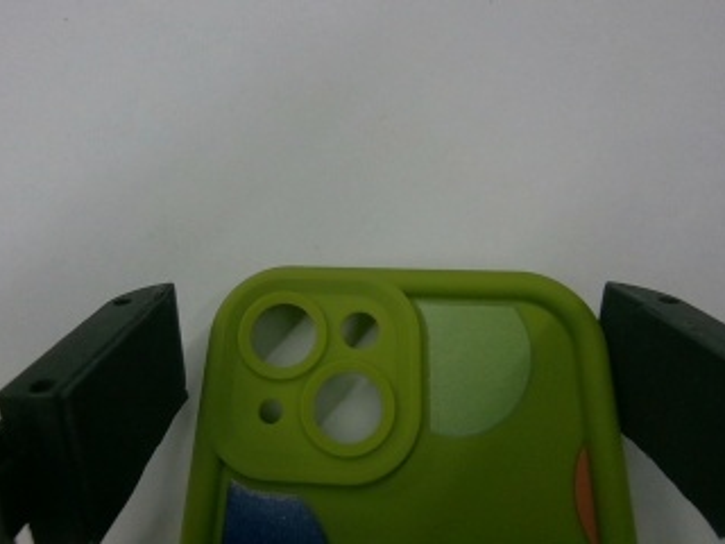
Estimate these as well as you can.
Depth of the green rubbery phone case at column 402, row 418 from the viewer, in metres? About 0.086 meters
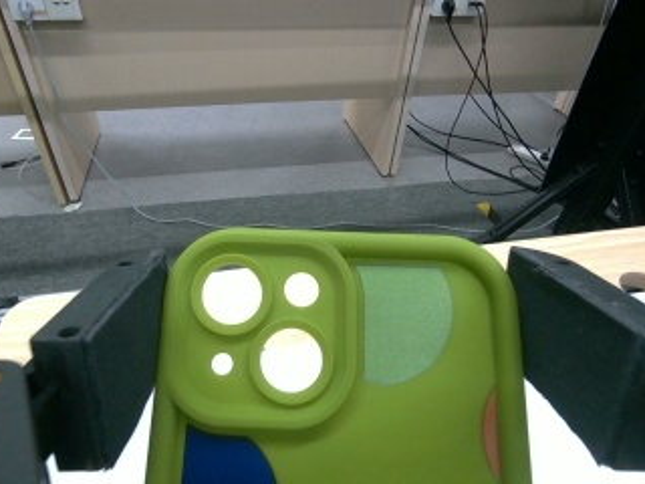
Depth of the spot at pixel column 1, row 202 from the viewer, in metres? About 1.471 meters
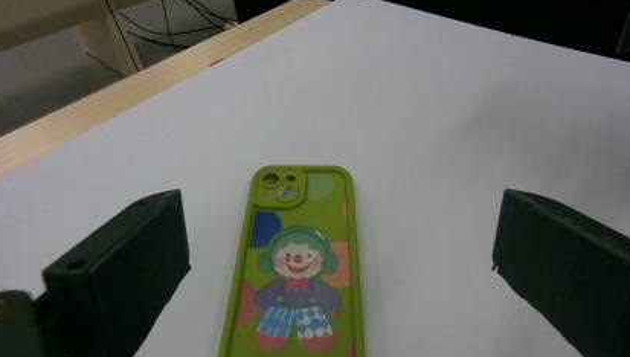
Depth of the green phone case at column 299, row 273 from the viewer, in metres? About 0.200 meters
